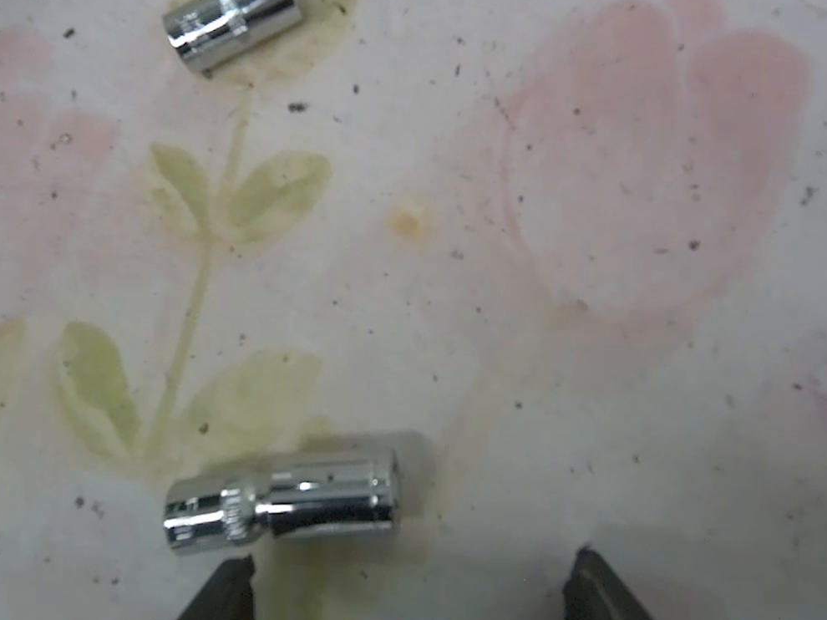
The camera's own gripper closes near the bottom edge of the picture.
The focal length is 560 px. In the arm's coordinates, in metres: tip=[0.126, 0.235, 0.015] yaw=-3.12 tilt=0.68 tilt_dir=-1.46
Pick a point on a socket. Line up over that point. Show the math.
Socket: pixel (282, 504)
Where the gripper would land: (407, 579)
Offset right in the image ≈ -0.022 m
Offset up in the image ≈ 0.011 m
Image right, in the arm's axes = (cos(yaw), sin(yaw)) = (cos(-3.12), sin(-3.12)) = (-1.000, -0.022)
Image up, in the arm's axes = (-sin(yaw), cos(yaw)) = (0.022, -1.000)
Move = offset right * image right + offset up * image up = -0.022 * (-1.000, -0.022) + 0.011 * (0.022, -1.000) = (0.022, -0.011) m
Target = tip + move = (0.126, 0.235) + (0.022, -0.011) = (0.148, 0.224) m
Distance to move = sqrt(0.022^2 + (-0.011)^2) = 0.025 m
Lined up to begin with (within 0.02 m)? 0.025 >= 0.02, so no
